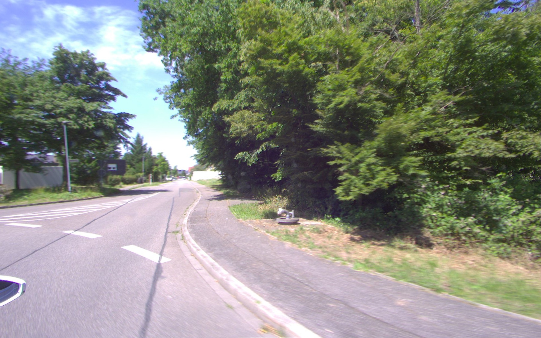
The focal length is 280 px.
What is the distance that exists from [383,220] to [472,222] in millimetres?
1896

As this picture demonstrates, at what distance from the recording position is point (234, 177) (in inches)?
894

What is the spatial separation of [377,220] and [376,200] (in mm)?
1547

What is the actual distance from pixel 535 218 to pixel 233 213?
317 inches

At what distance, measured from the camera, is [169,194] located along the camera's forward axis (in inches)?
873

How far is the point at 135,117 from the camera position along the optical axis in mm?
24019

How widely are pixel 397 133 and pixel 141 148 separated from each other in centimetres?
7160

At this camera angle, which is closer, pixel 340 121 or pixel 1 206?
pixel 340 121

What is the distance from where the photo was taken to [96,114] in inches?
822

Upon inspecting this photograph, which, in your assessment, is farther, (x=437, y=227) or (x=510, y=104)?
(x=510, y=104)

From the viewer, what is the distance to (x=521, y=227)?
19.6ft

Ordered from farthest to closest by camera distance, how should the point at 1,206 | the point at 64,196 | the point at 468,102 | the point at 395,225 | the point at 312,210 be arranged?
the point at 64,196, the point at 1,206, the point at 312,210, the point at 468,102, the point at 395,225

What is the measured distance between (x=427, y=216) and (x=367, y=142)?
2273 millimetres

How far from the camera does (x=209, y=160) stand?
31.7 m

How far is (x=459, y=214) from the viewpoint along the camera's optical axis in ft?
21.8

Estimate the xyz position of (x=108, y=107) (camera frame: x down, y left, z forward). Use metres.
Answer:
(-4.83, 12.26, 20.92)

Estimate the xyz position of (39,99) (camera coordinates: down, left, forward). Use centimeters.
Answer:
(-505, 1634, 1955)

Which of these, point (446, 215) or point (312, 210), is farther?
point (312, 210)

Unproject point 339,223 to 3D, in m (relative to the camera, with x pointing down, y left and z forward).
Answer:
(1.30, -1.89, 7.62)

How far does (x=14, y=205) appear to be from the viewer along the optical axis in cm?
1457

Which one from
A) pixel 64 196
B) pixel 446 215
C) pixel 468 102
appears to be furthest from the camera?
pixel 64 196

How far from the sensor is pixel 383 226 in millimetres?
7167

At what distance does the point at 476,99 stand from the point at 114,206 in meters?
14.9
